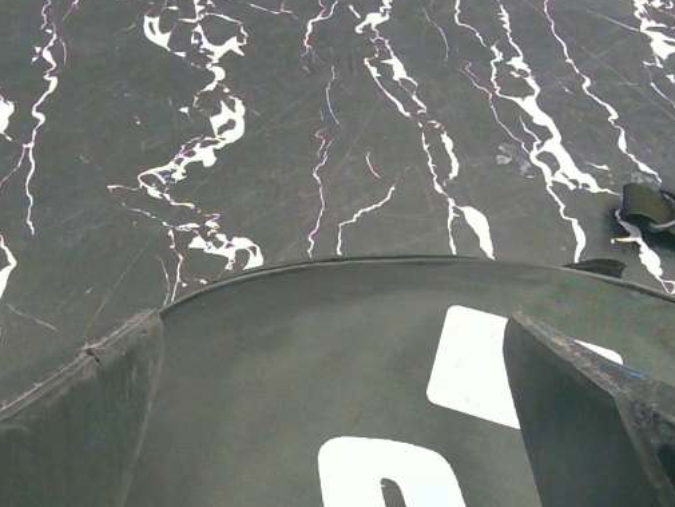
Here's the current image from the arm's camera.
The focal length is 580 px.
The distance between the lens and the point at (128,269) is 23.3cm.
The distance between the lens and the bag at (225,438) is 17.8cm.
The distance between the lens and the point at (596,315) is 20.1cm.
The distance between the lens and the point at (203,96) is 28.2cm.
The distance between the lens and the point at (650,460) is 8.1cm.
